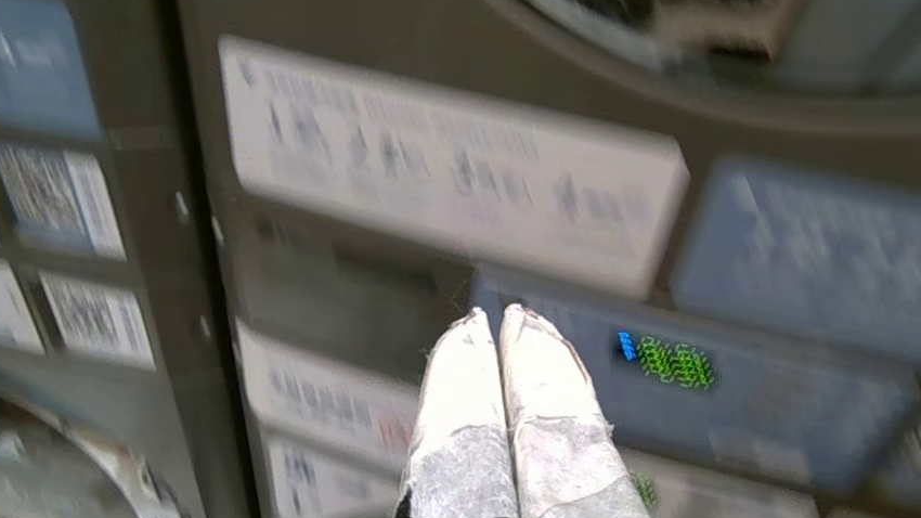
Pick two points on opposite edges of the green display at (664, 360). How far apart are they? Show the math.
Actual size ≈ 6.4 cm
Edges: (617, 350), (714, 372)
Apparent size = √((714 - 617)² + (372 - 350)²) = 99 px
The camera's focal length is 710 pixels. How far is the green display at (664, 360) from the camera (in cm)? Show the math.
Distance from the camera = focal length · actual size / apparent size = 710 · 6.4 / 99 = 45.9 cm
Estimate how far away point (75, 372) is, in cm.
72.7
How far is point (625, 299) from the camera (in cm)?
44.4
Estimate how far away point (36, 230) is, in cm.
60.4
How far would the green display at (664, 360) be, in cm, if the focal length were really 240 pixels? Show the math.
Distance from the camera = focal length · actual size / apparent size = 240 · 6.4 / 99 = 15.5 cm
